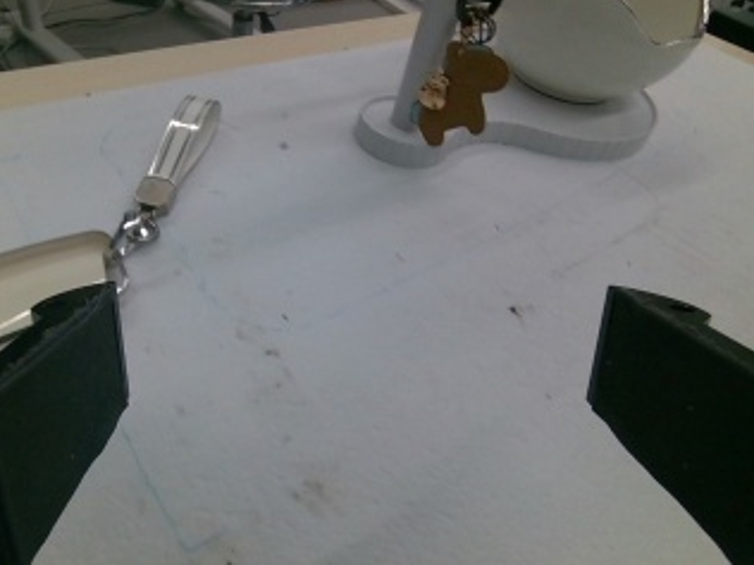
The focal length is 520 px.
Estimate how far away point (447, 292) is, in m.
0.24
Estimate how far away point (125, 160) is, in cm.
27.2
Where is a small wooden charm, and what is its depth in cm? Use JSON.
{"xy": [476, 70], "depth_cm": 26.1}
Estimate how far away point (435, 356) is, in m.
0.21
